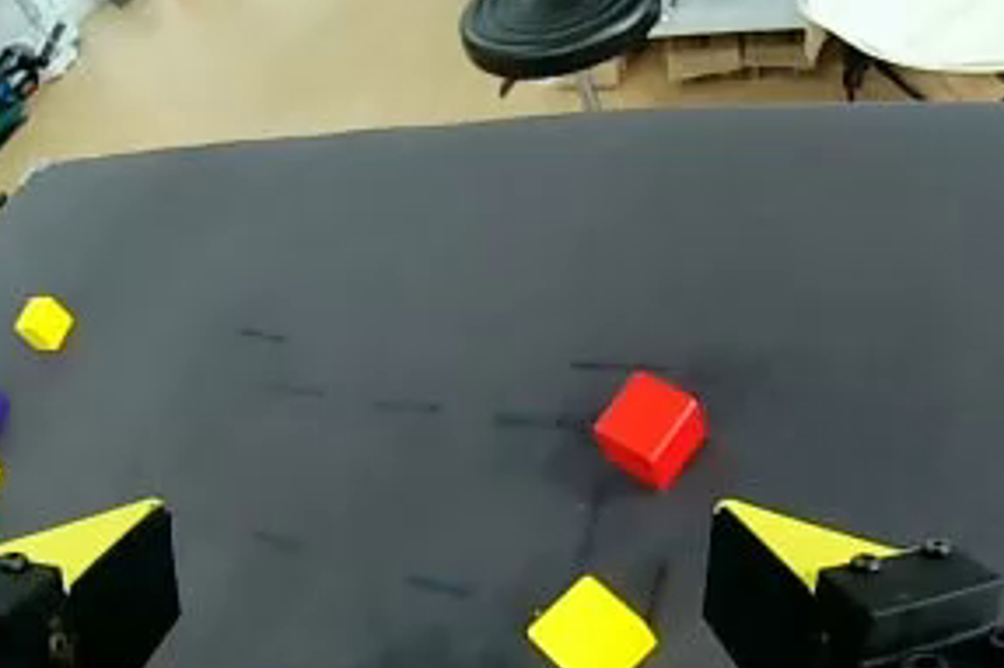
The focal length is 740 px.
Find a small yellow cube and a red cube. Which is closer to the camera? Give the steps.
Small yellow cube: pixel (43, 323), depth ≈ 50.9 cm
Red cube: pixel (648, 428), depth ≈ 26.6 cm
Comparison: 26.6 < 50.9
Closer: red cube
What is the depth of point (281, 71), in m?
2.52
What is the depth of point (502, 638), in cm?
25.9
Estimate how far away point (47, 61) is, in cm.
395.7
